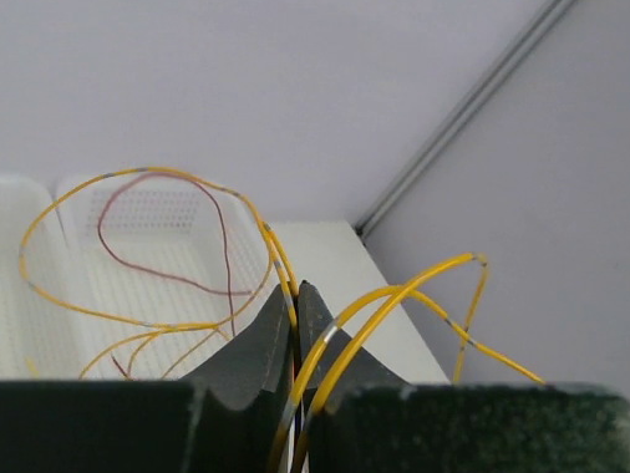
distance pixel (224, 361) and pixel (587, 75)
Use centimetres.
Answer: 88.7
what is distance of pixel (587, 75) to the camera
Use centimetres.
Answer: 79.9
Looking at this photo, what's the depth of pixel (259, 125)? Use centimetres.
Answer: 71.9
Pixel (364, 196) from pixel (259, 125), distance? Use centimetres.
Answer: 37.9
